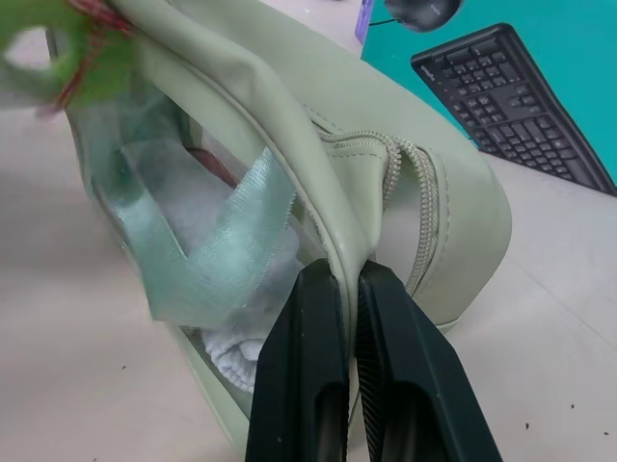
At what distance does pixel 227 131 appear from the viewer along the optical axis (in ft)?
0.36

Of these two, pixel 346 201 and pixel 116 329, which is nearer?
pixel 346 201

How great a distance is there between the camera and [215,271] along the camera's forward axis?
0.393 feet

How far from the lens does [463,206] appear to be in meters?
0.10

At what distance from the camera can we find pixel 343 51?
13.6cm

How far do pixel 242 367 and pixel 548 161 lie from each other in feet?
1.28

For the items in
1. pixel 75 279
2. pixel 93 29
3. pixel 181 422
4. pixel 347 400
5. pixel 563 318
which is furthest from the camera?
pixel 563 318

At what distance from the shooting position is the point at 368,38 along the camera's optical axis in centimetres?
38.7

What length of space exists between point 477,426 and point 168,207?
0.18 meters

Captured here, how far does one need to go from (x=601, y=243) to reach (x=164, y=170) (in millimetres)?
377

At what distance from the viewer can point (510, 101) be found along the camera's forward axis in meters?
0.38

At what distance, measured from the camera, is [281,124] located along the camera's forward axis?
9.3 cm

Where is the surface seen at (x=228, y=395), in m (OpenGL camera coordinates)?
(-0.038, -0.085, -0.195)

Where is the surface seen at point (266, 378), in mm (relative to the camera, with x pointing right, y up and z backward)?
(-6, -24, -62)

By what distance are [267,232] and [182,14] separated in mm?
73

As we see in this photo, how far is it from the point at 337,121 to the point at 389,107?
18 mm

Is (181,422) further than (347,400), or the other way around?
(181,422)

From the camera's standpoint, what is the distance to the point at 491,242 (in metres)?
0.12

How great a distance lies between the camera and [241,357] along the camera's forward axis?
0.584 ft

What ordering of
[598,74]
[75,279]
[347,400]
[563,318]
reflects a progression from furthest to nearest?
[598,74], [563,318], [75,279], [347,400]

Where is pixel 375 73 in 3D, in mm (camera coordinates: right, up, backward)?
(25, 54, -129)

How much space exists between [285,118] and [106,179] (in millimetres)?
158

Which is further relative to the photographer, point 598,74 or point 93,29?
point 598,74
